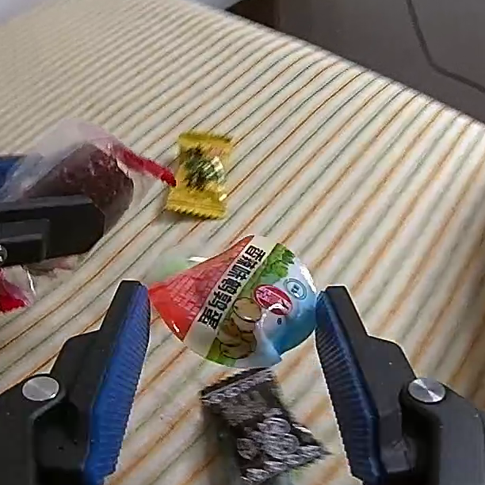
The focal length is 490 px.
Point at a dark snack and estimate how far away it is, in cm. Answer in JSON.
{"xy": [89, 171], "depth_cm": 15.2}
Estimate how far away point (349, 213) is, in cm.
22.5
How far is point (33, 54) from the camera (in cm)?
33.4
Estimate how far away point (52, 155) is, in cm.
15.1
